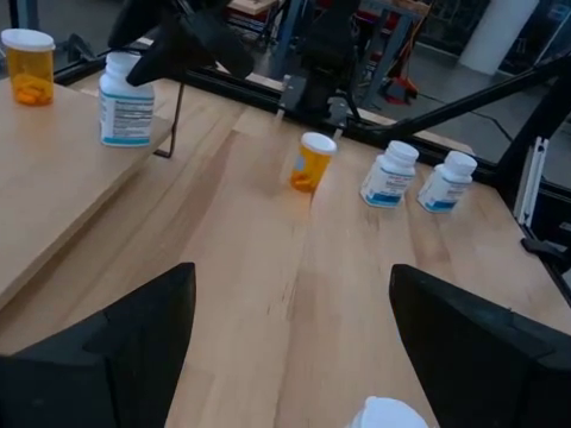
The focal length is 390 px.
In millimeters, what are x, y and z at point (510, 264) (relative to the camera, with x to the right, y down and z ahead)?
(298, 67, 522)

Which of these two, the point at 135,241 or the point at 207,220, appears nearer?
the point at 135,241

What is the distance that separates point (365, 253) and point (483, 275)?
0.16 metres

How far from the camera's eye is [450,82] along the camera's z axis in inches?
173.94

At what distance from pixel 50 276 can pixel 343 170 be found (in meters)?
0.42

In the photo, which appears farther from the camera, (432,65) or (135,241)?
(432,65)

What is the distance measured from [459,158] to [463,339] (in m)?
0.52

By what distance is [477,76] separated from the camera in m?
5.12

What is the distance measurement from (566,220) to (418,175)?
0.990ft

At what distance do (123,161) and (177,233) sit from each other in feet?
0.29

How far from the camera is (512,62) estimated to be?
16.601 feet

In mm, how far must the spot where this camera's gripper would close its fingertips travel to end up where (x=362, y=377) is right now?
237

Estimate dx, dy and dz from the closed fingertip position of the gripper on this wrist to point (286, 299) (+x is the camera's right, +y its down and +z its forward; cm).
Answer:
(-0.4, 5.8, 24.3)

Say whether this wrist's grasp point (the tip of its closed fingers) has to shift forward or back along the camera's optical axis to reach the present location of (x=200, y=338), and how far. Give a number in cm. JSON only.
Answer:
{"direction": "forward", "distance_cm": 18.3}

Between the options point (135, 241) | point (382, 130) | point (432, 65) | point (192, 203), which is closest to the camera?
point (135, 241)

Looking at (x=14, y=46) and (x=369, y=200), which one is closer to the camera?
(x=14, y=46)

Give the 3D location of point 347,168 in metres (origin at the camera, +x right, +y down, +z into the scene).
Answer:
(0.096, -0.071, 0.607)

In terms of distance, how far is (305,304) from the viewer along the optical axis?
1.162 ft

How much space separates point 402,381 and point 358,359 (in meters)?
0.04

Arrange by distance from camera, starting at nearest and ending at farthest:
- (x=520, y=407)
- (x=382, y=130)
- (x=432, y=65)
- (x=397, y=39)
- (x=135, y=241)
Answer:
(x=520, y=407), (x=135, y=241), (x=382, y=130), (x=397, y=39), (x=432, y=65)

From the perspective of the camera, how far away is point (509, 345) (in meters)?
0.07

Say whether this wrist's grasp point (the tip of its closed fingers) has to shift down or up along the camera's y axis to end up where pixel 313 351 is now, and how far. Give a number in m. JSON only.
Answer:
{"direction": "down", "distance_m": 0.093}

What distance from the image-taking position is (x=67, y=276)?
0.980 feet

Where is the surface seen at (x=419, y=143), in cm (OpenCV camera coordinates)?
(24.4, -12.9, 71.9)

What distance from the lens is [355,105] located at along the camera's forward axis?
2.305ft

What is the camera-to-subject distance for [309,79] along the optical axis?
2.183 feet

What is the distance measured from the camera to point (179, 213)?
0.40 m
